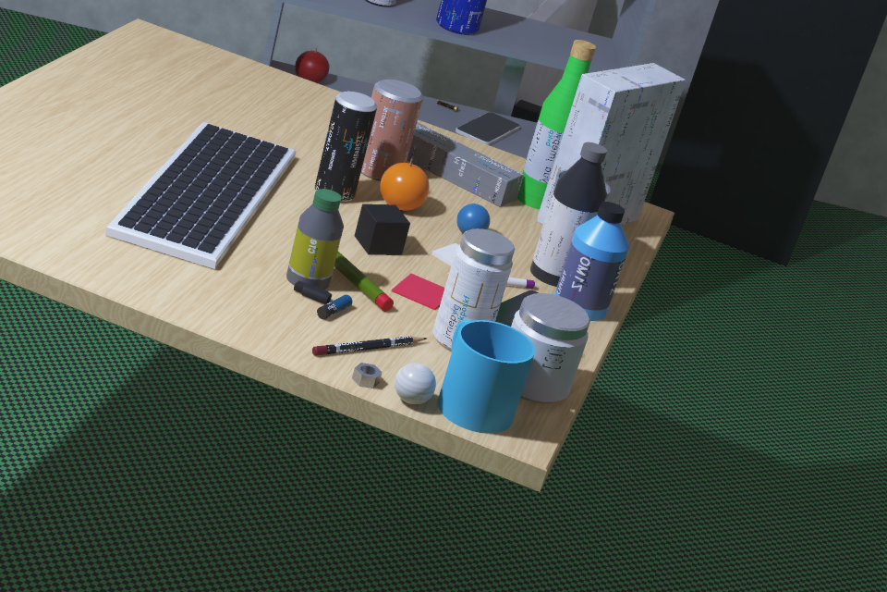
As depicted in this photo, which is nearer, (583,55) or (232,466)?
(583,55)

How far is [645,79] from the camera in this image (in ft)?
6.876

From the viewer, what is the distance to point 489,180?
7.063 ft

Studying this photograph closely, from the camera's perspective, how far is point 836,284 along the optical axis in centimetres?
396.3

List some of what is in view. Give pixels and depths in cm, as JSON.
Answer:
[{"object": "ball", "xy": [415, 383], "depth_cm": 163.6}]

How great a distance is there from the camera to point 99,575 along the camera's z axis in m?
2.342

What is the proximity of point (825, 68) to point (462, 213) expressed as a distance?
6.511ft

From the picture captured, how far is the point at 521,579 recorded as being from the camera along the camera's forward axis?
8.500 ft

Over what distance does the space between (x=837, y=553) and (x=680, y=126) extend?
1356mm

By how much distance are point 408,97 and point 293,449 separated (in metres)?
0.872

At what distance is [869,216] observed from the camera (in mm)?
4432

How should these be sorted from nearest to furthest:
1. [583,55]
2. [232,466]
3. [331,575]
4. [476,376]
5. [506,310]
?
1. [476,376]
2. [506,310]
3. [583,55]
4. [331,575]
5. [232,466]

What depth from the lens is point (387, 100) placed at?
6.815 ft

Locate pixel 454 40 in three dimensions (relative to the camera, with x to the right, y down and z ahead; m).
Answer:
(0.019, -0.461, 2.898)

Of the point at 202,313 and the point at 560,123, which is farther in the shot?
the point at 560,123

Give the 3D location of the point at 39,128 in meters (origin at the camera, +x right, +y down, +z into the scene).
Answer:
(-0.507, -0.210, 2.011)

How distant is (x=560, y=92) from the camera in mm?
2120

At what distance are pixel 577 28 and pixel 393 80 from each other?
1931 mm
